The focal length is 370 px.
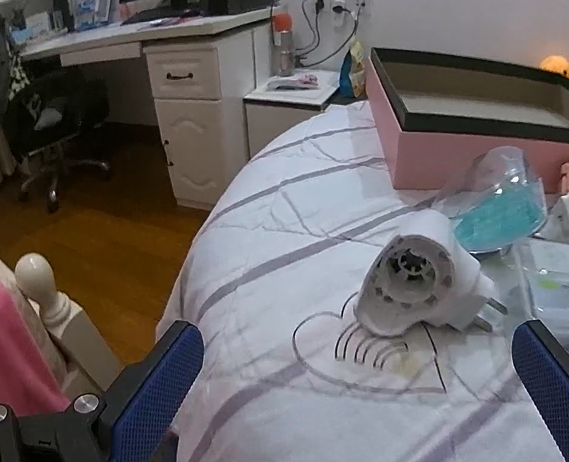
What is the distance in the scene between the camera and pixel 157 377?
0.286ft

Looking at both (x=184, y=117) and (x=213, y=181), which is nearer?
(x=184, y=117)

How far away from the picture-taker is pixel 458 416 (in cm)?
12.6

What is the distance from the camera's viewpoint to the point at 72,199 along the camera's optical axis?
1.639 meters

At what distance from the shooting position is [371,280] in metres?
0.164

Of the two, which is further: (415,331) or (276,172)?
(276,172)

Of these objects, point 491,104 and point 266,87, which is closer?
point 491,104

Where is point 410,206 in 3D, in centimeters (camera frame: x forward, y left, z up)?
(24.3, -8.5, 1.7)

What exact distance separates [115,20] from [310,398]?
218.8cm

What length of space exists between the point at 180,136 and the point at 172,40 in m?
0.357

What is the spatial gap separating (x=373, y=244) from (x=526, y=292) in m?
0.093

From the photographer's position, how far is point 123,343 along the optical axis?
3.316ft

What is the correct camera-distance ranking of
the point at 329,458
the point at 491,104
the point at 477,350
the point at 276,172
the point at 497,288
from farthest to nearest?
the point at 491,104 → the point at 276,172 → the point at 497,288 → the point at 477,350 → the point at 329,458

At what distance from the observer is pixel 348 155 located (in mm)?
305

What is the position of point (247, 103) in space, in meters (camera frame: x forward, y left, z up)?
(1.292, 0.143, 0.456)

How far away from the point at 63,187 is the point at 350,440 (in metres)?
2.038

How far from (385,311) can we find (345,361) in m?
0.029

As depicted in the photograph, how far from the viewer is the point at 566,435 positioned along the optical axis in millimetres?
59

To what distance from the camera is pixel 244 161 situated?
1423mm

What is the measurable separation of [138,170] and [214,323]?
71.36 inches

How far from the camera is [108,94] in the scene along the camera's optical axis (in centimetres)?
203.7

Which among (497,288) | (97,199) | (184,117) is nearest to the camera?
(497,288)

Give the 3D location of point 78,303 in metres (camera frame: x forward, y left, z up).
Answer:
(1.135, 0.722, -0.249)
